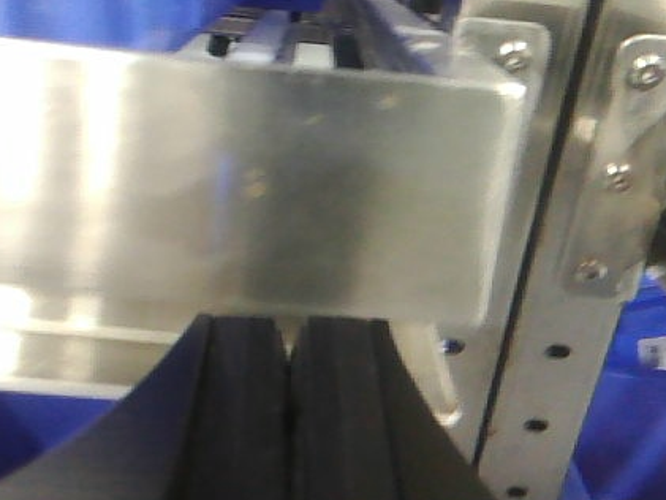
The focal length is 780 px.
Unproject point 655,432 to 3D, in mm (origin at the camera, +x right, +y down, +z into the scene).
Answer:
(353, 200, 911)

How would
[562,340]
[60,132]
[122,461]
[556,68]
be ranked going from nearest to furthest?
[122,461]
[60,132]
[556,68]
[562,340]

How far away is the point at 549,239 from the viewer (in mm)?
374

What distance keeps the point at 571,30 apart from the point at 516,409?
0.201 m

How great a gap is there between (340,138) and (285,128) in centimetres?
1.4

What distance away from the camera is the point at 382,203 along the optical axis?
0.206 metres

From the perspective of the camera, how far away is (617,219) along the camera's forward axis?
0.365 metres

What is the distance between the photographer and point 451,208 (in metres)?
0.208

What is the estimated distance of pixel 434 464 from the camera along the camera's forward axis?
80mm

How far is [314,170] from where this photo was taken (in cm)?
20.1

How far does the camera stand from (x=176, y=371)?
0.094 metres

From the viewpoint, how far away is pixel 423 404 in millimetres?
92

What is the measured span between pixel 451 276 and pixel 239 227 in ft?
0.193

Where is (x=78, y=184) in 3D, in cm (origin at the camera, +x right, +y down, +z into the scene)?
(-6.5, -1.7, 19.6)

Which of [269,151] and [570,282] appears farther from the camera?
[570,282]

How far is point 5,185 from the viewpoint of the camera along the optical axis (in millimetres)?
195

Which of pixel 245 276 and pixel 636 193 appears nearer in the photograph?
pixel 245 276

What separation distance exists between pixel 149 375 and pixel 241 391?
0.011 meters

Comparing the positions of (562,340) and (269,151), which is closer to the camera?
(269,151)

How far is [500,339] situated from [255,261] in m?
0.226

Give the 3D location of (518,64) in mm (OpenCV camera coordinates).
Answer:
(75, -76, 322)

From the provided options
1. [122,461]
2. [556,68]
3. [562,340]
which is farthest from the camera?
[562,340]

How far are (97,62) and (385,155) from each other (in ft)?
0.250
